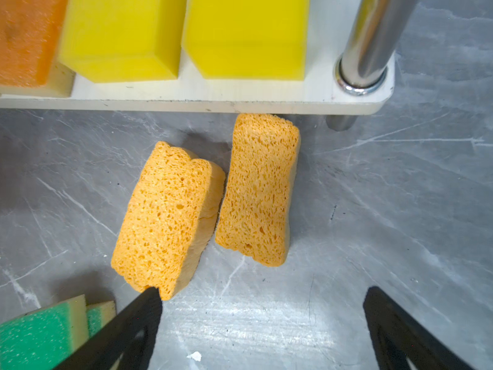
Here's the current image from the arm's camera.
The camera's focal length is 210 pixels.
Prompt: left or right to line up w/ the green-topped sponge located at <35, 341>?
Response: Left.

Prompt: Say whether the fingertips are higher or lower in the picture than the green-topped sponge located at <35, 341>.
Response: Higher.

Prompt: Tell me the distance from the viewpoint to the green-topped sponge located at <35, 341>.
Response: 16.5 centimetres.

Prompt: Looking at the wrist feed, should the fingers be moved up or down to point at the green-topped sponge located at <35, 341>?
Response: Down.

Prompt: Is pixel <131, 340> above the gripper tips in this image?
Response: No.

